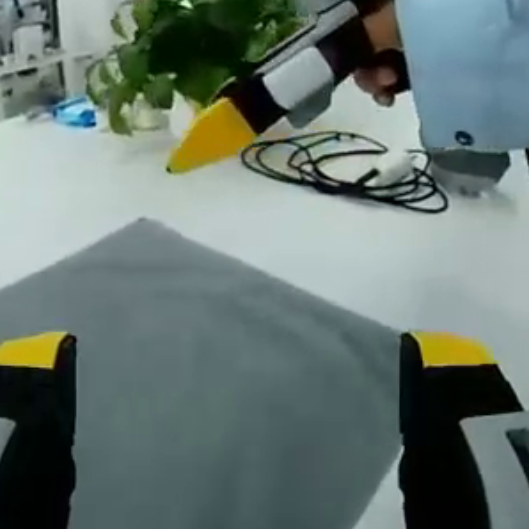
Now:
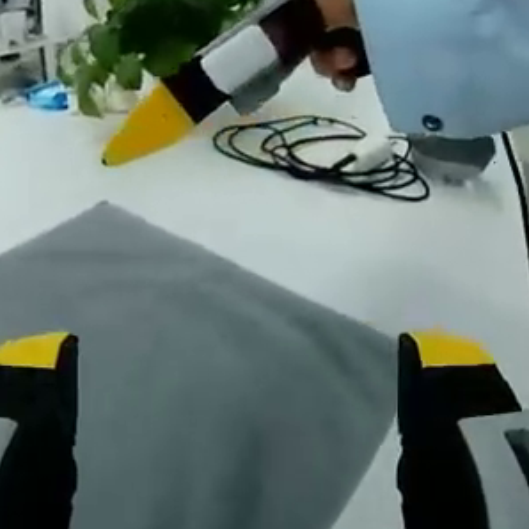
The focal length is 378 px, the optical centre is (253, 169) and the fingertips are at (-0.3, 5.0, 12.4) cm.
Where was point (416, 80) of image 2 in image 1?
[450, 98]
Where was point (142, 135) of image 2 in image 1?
[201, 148]
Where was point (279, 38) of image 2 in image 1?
[333, 59]
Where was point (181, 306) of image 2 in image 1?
[222, 317]
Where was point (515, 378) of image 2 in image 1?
[519, 380]
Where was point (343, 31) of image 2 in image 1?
[388, 52]
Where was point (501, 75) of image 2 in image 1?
[526, 95]
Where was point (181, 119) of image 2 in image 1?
[245, 133]
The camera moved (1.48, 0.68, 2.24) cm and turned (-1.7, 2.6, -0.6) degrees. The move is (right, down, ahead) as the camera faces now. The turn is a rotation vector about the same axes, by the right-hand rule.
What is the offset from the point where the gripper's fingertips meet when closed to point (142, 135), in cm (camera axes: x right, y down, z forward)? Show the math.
In image 1: (201, 148)
Lens distortion: too large to triangulate
Depth by eye ≈ 17.2 cm
Right of the camera ≈ -5.2 cm
Down from the camera ≈ -1.6 cm
From the fingertips = (right, down, depth) − fingertips = (-5.2, -1.6, 17.2) − (-0.3, 5.0, 12.4) = (-4.9, -6.6, 4.8) cm
Between the fingers? no
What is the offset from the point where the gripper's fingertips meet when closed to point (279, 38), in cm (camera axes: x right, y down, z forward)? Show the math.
In image 1: (333, 59)
Lens distortion: too large to triangulate
Depth by eye ≈ 17.2 cm
Right of the camera ≈ 1.3 cm
Down from the camera ≈ -6.3 cm
From the fingertips = (right, down, depth) − fingertips = (1.3, -6.3, 17.2) − (-0.3, 5.0, 12.4) = (1.6, -11.3, 4.8) cm
Between the fingers? no
